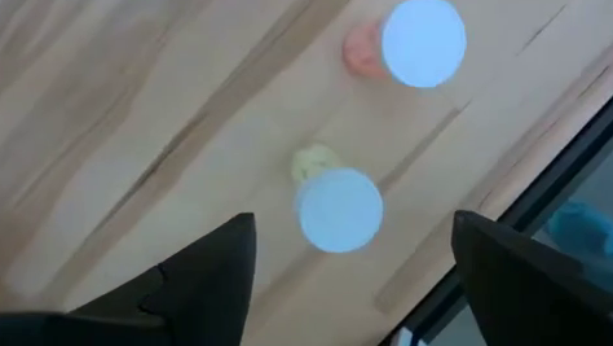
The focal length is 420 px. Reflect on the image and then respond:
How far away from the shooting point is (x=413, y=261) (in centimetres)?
21.9

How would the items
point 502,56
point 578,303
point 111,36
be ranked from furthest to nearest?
point 502,56 > point 111,36 > point 578,303

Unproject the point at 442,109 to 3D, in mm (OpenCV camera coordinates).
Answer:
(66, -31, 200)

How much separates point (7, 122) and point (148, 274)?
0.148 metres

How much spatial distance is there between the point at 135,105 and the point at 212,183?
4.8 centimetres

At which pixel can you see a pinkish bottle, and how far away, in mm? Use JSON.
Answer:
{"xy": [409, 40], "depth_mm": 123}

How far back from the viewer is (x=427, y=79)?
0.128m

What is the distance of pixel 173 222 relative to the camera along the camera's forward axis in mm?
198

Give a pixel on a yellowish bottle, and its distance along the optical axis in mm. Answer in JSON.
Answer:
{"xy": [336, 198], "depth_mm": 150}

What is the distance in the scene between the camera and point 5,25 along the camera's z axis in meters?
0.166

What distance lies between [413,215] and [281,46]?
0.106m

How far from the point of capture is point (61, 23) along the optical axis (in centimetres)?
16.9

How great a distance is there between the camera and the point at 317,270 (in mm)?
215

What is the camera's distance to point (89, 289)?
0.201 meters

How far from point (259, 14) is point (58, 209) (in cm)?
12.3

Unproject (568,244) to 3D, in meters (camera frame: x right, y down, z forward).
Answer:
(0.136, 0.037, 0.215)

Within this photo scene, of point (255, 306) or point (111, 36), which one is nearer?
point (111, 36)

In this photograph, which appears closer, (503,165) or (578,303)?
(578,303)

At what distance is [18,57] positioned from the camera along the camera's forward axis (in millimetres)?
170
